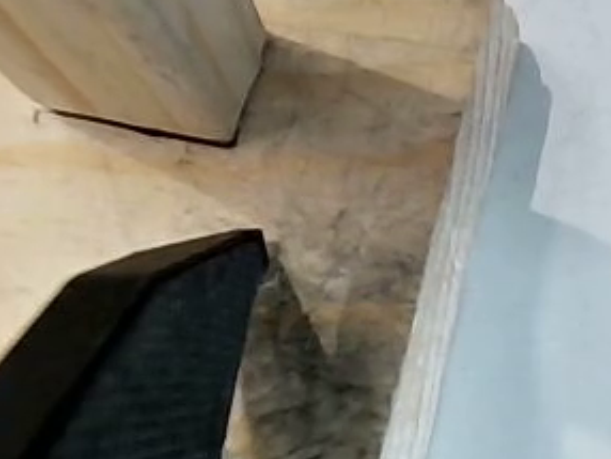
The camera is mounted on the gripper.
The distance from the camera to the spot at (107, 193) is 12.1 centimeters.
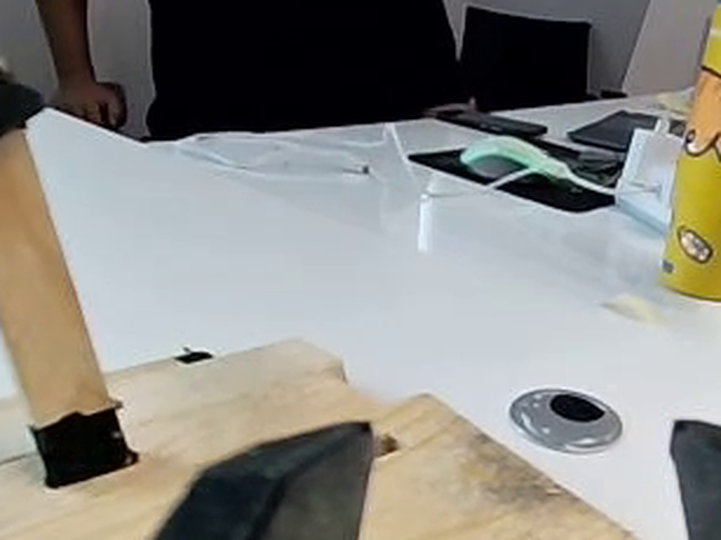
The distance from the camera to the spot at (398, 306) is 46.8 centimeters.
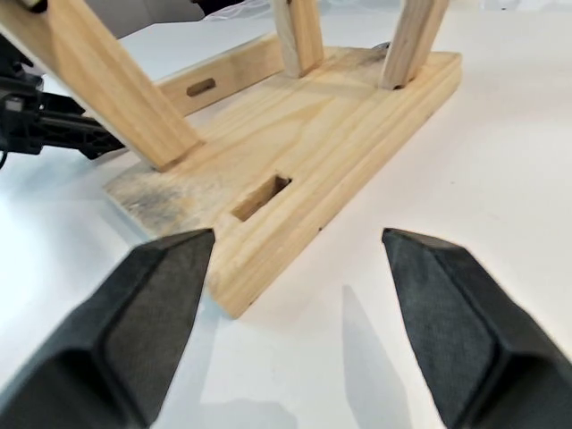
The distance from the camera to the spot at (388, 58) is 18.1 centimeters.
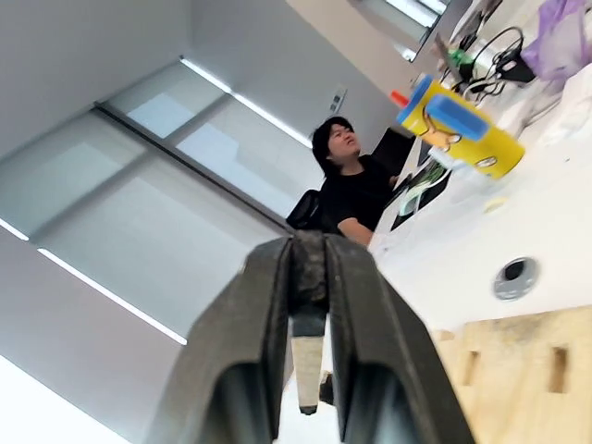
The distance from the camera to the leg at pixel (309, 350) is 10.1 centimeters.
